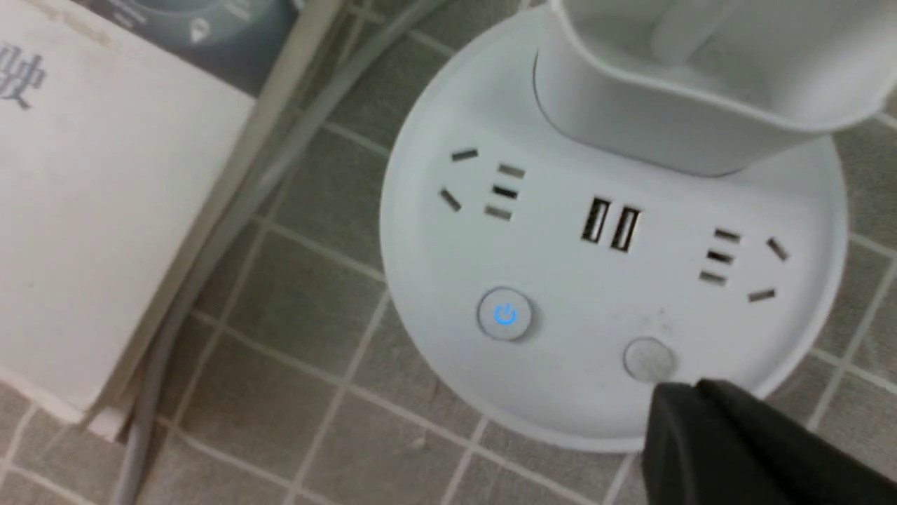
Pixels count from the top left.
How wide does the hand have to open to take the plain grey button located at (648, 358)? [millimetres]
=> Maybe 15 mm.
